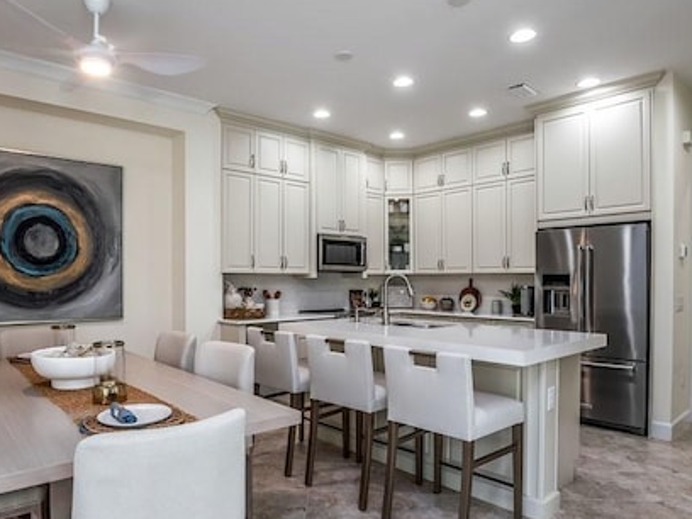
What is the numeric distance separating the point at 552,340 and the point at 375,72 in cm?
225

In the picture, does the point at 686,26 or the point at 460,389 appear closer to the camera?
the point at 460,389

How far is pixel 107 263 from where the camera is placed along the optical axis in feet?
12.8

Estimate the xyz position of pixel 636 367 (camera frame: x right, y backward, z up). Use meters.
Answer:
(2.20, -4.12, -0.84)

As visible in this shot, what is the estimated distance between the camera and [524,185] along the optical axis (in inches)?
204

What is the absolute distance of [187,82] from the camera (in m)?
3.90

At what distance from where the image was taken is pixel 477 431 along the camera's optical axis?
2.24 m

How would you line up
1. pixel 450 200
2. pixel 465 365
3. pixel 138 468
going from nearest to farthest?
pixel 138 468, pixel 465 365, pixel 450 200

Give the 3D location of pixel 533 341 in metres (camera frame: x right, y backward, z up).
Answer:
(0.93, -2.67, -0.42)

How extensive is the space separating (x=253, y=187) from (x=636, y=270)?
127 inches

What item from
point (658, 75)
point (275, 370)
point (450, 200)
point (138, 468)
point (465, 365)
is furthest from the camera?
point (450, 200)

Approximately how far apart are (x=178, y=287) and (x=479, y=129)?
11.0ft

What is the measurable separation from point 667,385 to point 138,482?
4167mm

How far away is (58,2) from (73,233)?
1.64 metres

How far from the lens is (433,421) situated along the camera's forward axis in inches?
92.4

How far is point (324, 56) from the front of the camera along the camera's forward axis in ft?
11.7

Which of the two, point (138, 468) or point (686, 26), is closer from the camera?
point (138, 468)

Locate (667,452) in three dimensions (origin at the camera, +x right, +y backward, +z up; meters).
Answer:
(2.22, -3.72, -1.36)

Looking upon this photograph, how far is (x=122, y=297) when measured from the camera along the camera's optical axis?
3.99m

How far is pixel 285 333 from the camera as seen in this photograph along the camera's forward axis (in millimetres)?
3129

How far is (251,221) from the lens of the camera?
477 cm

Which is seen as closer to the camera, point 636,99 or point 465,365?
point 465,365

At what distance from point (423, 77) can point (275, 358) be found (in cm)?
236
